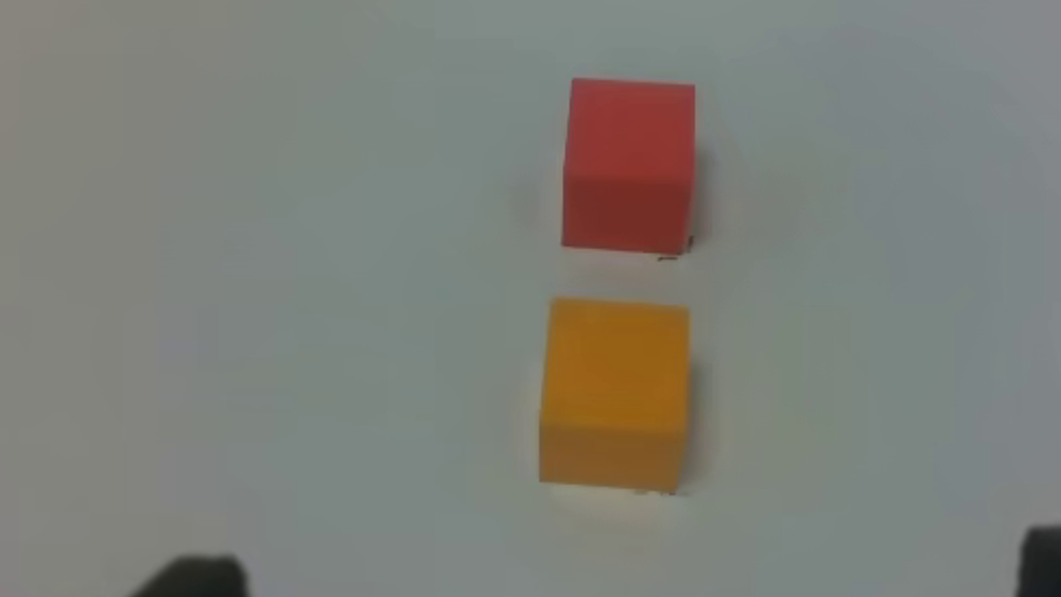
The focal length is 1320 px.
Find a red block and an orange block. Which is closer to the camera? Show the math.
Red block: pixel (631, 163), depth ≈ 41.0 cm
Orange block: pixel (618, 394), depth ≈ 36.5 cm
Compare the depths: 36.5 < 41.0
Closer to the camera: orange block
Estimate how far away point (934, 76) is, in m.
0.490
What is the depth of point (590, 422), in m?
0.361
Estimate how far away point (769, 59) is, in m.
0.492
